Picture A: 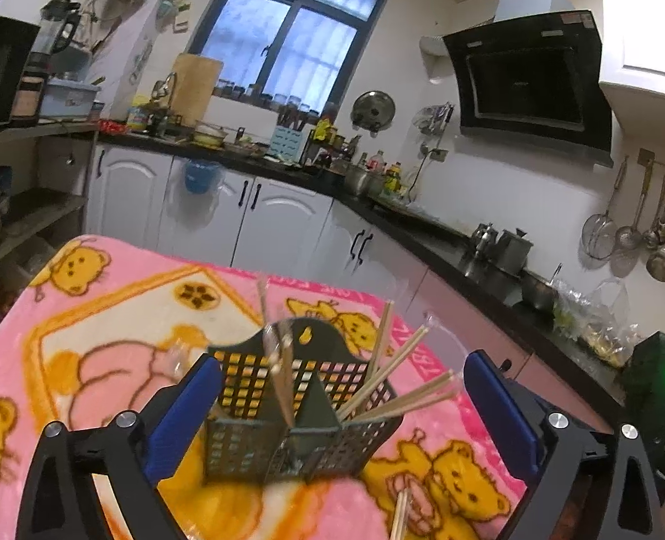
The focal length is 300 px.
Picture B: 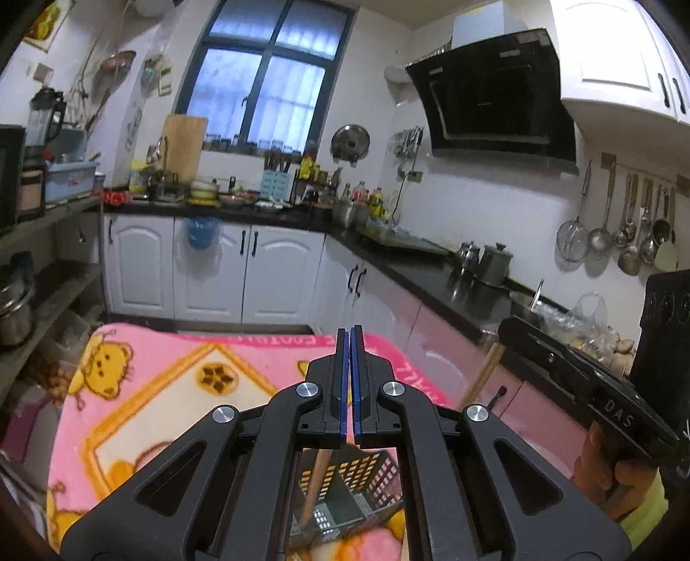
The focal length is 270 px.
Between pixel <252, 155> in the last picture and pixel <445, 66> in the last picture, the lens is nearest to pixel <445, 66> in the last picture.
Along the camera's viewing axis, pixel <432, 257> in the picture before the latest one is 0.763 metres out.
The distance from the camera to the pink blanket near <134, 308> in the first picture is 0.399 metres.
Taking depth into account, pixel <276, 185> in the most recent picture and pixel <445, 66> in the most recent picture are 1.314 metres apart.
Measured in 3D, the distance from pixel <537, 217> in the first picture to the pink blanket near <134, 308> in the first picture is 1.332 metres.
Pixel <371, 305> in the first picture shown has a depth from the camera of 0.748 metres.
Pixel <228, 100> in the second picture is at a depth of 1.500 metres.
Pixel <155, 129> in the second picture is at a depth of 1.247 metres.
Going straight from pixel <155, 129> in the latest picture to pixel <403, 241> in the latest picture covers 1.747 metres.
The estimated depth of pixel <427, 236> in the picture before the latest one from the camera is 1.001 metres.
